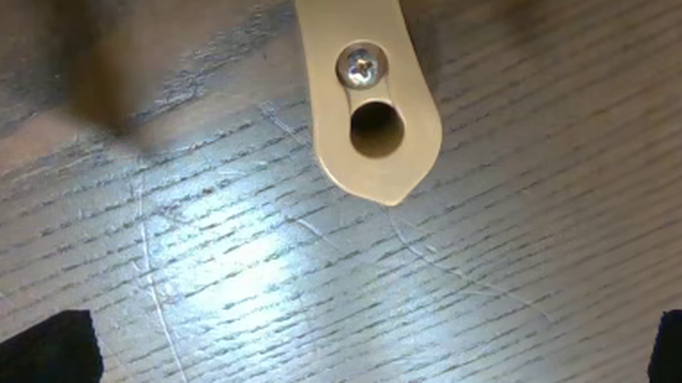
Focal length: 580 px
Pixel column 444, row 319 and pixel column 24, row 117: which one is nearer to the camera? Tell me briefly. Pixel column 24, row 117, by the look of it.
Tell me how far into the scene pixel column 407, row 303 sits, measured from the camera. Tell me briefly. About 14.9 centimetres.
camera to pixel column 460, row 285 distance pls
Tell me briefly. 14.8 centimetres.
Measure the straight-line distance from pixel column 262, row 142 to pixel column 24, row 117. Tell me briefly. Close to 4.7 centimetres.
